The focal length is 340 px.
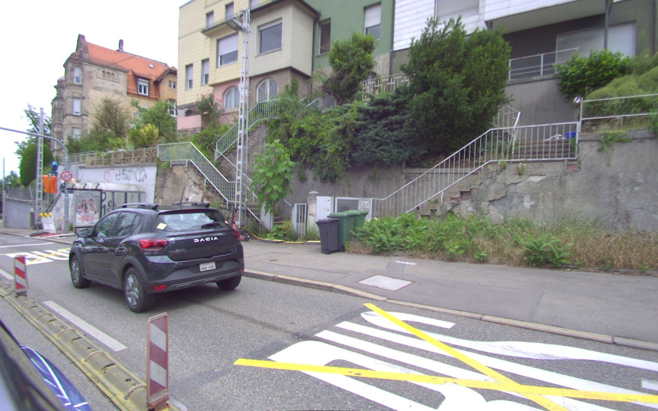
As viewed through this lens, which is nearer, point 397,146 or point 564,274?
point 564,274

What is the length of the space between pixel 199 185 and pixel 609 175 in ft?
48.3

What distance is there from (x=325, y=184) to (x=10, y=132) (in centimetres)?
1821

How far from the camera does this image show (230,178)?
17.0 metres

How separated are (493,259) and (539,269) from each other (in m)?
0.87

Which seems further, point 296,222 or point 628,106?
point 296,222

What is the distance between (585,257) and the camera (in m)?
6.39

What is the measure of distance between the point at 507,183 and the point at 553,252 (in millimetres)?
2546

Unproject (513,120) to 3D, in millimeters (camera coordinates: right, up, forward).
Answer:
(6227, 2701, 11251)

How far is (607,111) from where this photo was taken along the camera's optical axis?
920cm

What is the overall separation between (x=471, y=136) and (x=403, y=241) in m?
4.38

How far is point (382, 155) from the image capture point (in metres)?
11.4

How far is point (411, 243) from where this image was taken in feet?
29.9

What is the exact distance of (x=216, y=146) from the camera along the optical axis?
17466 mm

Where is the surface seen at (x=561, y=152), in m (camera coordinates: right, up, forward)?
(6.89, 1.48, 9.93)

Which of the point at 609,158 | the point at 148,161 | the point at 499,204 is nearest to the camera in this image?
the point at 609,158

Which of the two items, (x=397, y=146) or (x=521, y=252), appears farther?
(x=397, y=146)

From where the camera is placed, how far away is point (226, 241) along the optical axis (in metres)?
4.60

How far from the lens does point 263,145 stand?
15887 millimetres

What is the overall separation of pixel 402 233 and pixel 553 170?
387 centimetres

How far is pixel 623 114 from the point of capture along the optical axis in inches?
358

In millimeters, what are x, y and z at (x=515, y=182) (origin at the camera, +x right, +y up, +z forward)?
(4849, 551, 8643)

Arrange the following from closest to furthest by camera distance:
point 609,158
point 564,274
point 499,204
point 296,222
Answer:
point 564,274 → point 609,158 → point 499,204 → point 296,222
